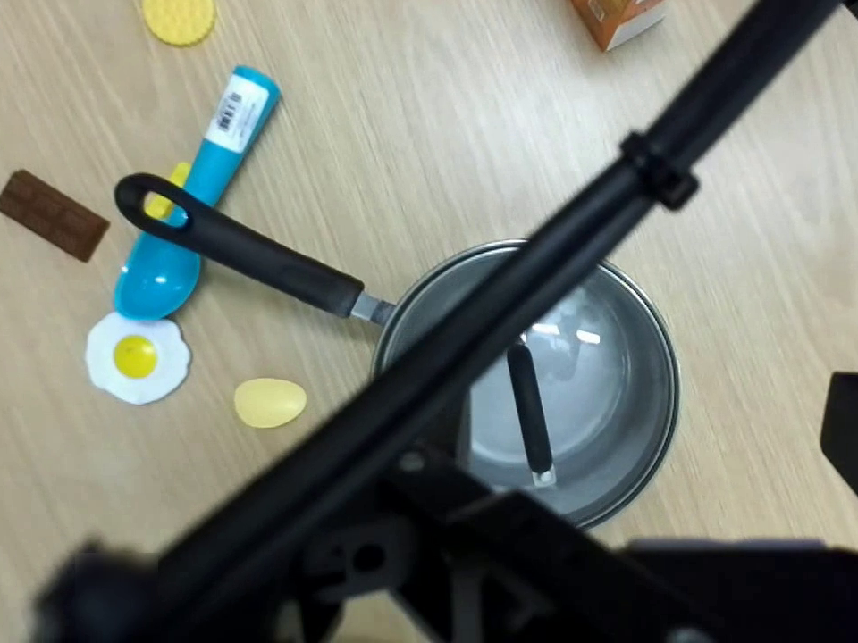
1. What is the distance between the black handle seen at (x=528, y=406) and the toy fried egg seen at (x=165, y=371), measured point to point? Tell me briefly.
Looks like 28.0 centimetres.
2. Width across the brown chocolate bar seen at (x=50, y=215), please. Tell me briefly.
Looks like 3.2 centimetres.
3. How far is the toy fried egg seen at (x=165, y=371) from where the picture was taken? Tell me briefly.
Maybe 45.3 centimetres.
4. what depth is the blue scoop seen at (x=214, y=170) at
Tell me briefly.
Approximately 41.9 centimetres.
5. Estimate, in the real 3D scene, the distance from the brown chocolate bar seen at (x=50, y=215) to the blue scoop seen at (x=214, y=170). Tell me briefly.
Somewhere around 12.1 centimetres.
